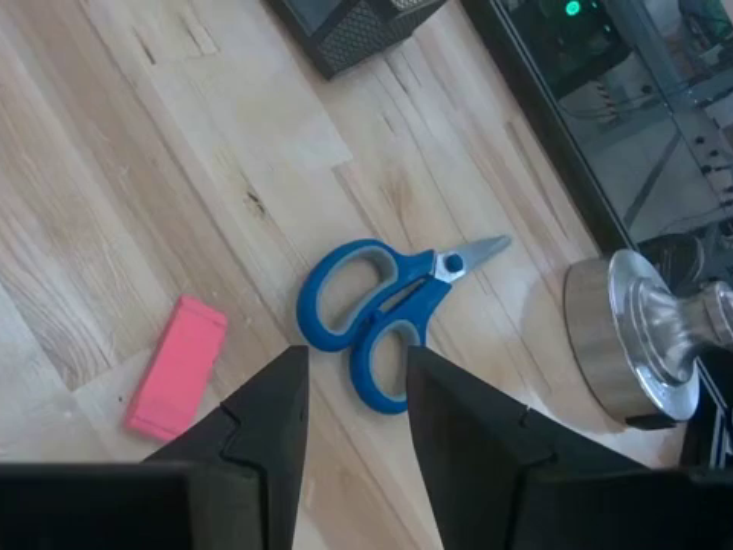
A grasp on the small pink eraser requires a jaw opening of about 0.02 m.
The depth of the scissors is 0.26 m.
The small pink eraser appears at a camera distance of 0.16 m.
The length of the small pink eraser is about 0.05 m.
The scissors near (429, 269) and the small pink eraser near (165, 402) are 0.15 m apart.
